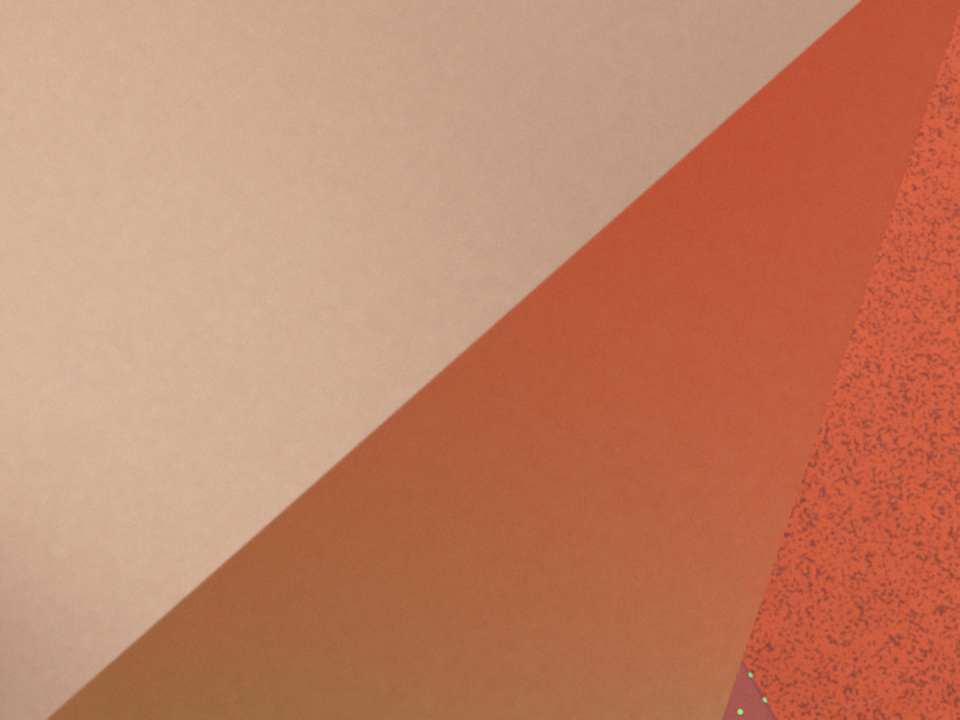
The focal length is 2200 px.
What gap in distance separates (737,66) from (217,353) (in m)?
0.094

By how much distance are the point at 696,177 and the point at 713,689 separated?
0.449 metres

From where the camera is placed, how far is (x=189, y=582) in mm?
313

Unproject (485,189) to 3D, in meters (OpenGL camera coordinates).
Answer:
(0.001, 0.026, -0.338)

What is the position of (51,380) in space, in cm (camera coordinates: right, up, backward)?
(-6.4, -0.3, -32.6)

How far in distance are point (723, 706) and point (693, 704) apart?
0.066 m

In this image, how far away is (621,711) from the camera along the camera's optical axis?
0.661 m

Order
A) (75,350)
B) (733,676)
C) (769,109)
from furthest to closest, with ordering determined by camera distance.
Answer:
1. (733,676)
2. (769,109)
3. (75,350)

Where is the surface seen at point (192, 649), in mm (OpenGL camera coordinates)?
(-43, -44, -330)

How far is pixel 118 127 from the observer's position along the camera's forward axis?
0.343m

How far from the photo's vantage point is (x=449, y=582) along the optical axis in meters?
0.412

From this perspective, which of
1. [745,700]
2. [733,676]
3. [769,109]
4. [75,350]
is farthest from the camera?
[745,700]

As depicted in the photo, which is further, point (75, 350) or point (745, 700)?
point (745, 700)

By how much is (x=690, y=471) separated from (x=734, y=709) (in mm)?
429

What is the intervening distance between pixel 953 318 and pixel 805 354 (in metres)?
1.347

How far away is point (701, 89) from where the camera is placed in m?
0.345

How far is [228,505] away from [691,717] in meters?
0.490

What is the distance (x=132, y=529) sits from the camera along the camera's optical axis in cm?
31.6

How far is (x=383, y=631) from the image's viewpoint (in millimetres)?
402

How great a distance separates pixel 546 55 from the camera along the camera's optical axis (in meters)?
0.348

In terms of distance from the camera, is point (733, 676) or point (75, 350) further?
point (733, 676)

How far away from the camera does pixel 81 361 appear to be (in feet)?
1.073
